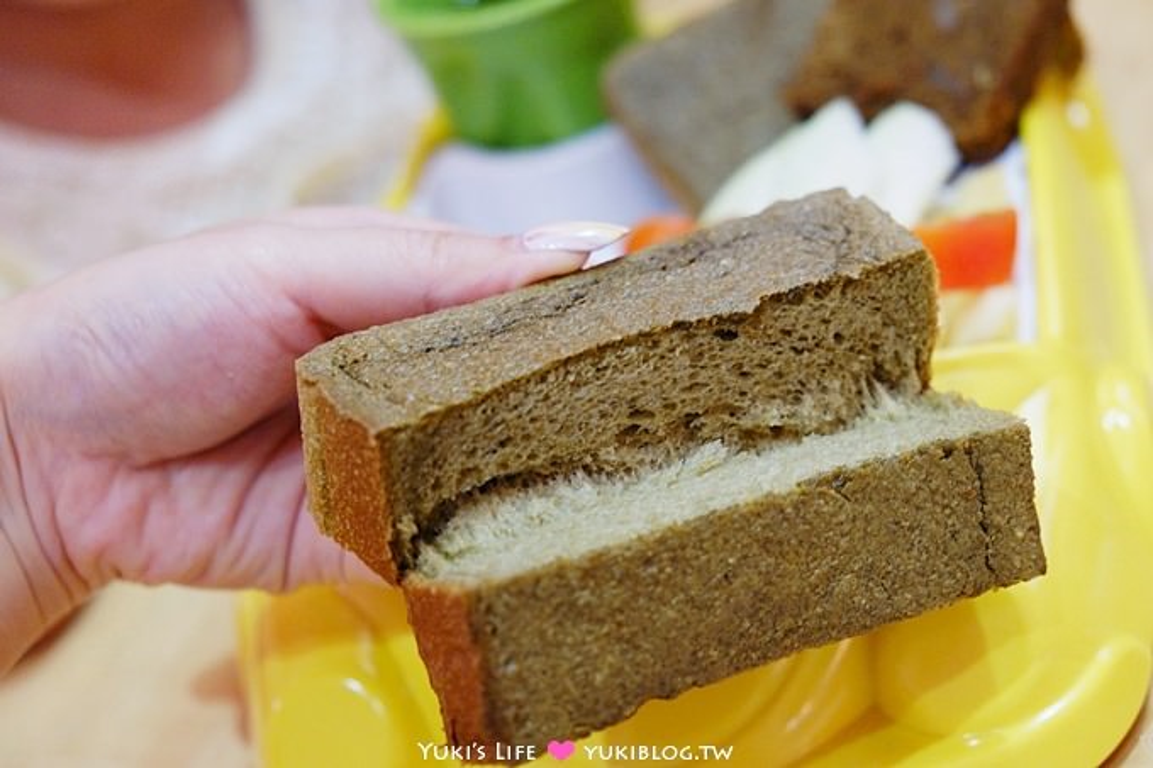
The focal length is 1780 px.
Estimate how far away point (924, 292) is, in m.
0.31
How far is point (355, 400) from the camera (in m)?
0.29
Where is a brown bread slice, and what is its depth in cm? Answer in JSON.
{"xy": [618, 370], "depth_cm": 29.5}
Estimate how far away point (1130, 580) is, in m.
0.32
